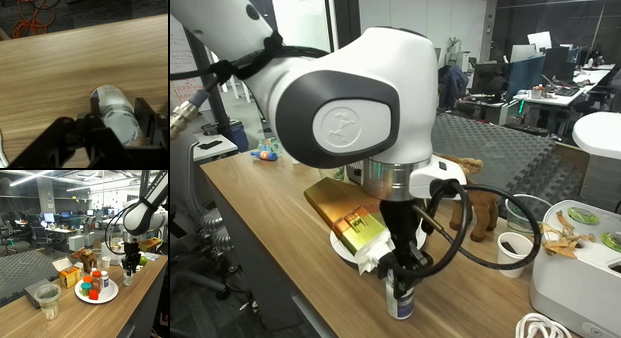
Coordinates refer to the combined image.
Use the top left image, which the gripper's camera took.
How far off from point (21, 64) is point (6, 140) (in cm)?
12.0

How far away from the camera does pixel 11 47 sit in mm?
226

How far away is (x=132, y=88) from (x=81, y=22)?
1.11 m

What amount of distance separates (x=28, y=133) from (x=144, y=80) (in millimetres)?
184

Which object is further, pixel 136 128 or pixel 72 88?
pixel 72 88

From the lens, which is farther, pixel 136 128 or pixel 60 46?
pixel 60 46

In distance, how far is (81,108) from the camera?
244 millimetres

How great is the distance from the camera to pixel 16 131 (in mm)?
255

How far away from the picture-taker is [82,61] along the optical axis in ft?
0.75

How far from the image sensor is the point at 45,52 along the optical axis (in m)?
0.23

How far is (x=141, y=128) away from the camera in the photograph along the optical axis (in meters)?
0.15

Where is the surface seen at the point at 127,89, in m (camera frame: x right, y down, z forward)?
(0.060, 0.008, 0.235)

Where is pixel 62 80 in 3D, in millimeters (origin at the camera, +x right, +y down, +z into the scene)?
(-30, -4, 235)

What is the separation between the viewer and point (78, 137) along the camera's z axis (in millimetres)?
117

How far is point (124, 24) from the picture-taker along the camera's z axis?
216 millimetres

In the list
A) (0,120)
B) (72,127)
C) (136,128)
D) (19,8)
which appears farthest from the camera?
(19,8)

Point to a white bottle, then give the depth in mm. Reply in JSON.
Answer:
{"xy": [119, 127], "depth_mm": 156}
